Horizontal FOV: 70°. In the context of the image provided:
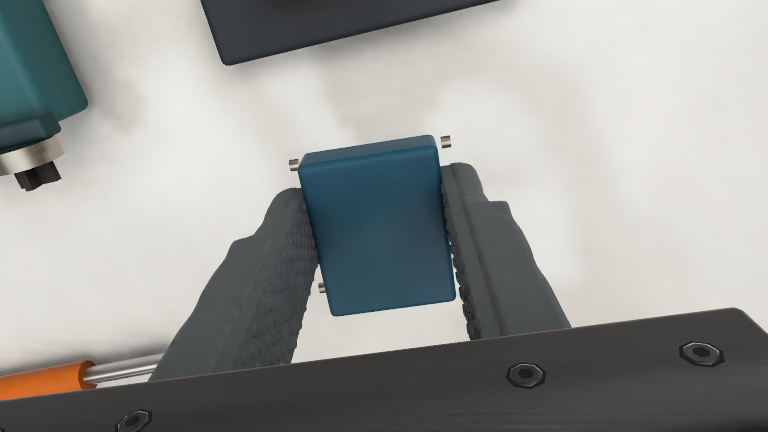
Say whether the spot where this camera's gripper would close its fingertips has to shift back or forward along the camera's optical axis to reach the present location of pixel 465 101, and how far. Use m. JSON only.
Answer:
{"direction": "forward", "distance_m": 0.066}

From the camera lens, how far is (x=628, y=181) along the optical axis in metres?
0.267

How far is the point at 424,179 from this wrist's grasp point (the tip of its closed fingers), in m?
0.024

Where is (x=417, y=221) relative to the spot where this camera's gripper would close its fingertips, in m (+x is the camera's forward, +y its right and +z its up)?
(-0.011, 0.013, -0.004)

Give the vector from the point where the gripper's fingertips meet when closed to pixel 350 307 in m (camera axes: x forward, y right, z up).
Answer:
(0.002, -0.010, -0.034)

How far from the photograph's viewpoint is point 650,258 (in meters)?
0.284

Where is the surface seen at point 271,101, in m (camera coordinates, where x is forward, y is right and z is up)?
(0.253, -0.052, 0.053)

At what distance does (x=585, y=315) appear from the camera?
299mm

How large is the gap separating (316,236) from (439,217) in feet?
0.132

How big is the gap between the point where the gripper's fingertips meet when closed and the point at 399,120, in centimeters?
8.3

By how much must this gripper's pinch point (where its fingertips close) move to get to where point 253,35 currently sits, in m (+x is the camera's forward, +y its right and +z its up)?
(0.038, -0.052, 0.071)

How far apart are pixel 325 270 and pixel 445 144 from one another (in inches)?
2.26

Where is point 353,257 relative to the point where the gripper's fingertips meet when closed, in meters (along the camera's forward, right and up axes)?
(-0.006, -0.008, -0.016)

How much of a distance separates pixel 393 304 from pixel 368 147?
0.054m

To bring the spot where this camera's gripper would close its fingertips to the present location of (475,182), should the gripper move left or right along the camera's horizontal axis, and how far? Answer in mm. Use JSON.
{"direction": "right", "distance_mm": 29}

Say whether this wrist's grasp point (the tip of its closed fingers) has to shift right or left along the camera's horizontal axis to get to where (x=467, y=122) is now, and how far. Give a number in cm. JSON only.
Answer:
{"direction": "right", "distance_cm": 4.1}

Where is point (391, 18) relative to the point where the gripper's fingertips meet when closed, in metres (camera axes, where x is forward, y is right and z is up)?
(0.035, 0.005, 0.077)

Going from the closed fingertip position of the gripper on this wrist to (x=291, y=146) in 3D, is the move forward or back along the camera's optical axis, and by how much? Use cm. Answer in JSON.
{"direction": "forward", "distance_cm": 7.6}

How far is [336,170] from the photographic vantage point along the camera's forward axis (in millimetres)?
168

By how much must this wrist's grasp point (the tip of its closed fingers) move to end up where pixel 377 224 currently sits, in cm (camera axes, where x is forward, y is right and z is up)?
(-1.0, 0.0, -0.5)
